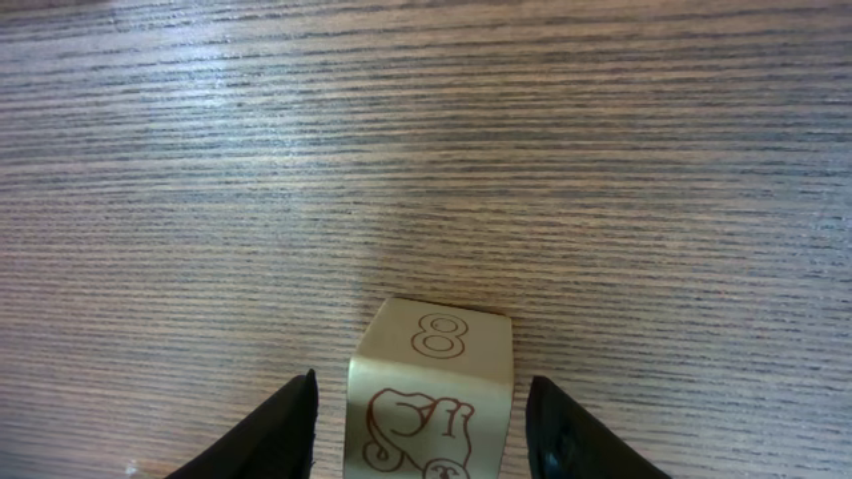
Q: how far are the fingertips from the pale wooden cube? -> 2.0cm away.
